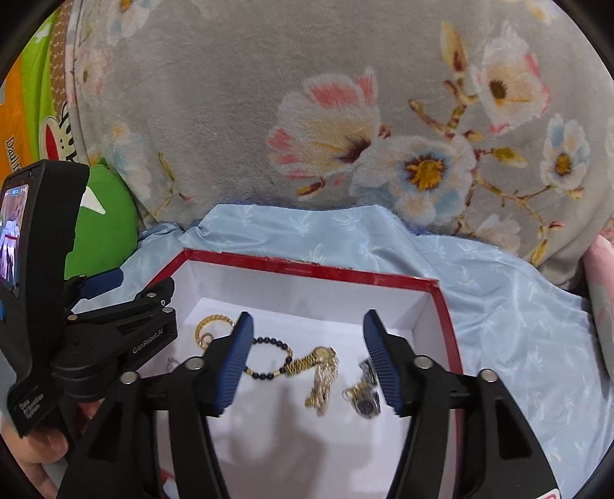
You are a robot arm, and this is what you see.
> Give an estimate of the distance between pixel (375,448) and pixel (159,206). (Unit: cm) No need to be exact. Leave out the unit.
58
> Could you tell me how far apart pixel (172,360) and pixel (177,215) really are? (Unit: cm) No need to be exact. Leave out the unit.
34
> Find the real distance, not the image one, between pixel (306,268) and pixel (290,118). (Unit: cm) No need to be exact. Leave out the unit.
23
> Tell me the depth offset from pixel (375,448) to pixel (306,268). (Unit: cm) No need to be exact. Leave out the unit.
10
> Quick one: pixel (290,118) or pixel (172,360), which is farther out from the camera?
pixel (290,118)
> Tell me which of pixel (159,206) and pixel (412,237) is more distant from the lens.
pixel (159,206)
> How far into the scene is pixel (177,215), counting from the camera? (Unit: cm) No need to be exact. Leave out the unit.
47
